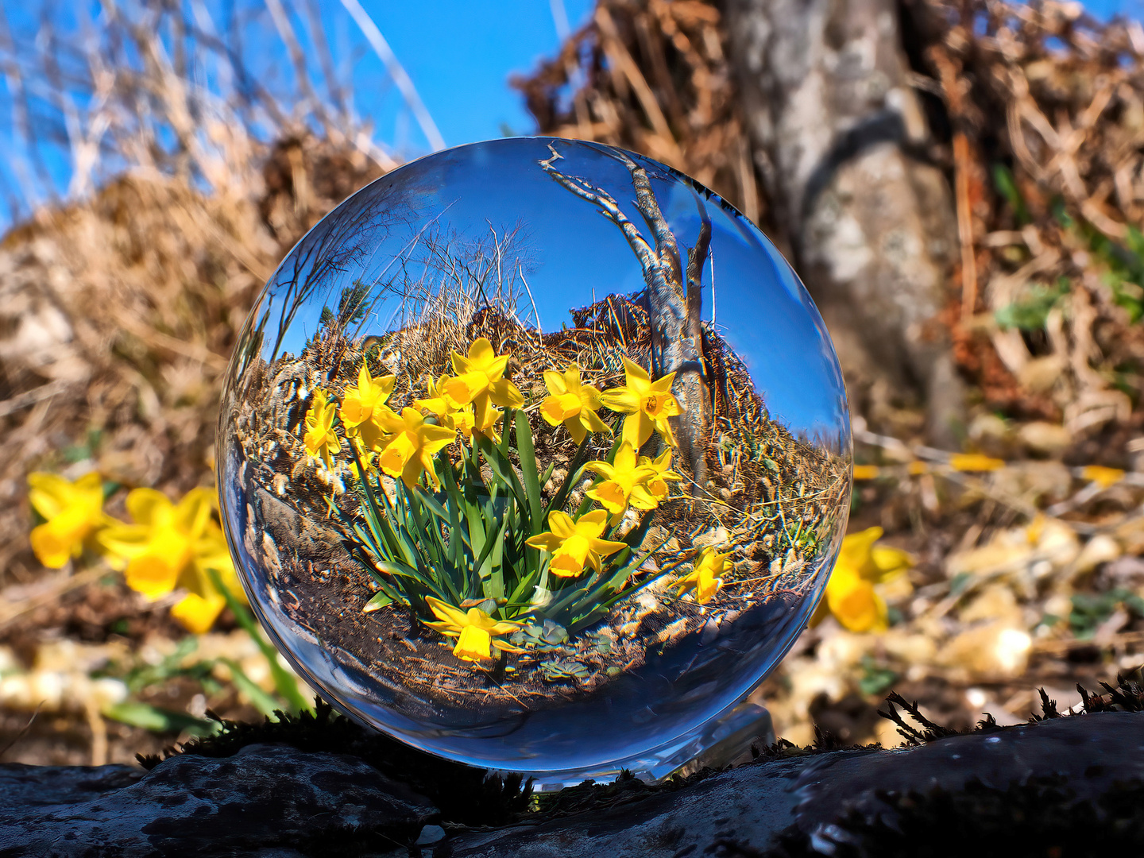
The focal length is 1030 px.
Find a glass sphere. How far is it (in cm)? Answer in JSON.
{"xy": [535, 457], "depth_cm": 12.5}
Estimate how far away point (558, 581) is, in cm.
12.5
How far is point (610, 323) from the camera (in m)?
0.12
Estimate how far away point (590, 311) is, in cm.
12.1
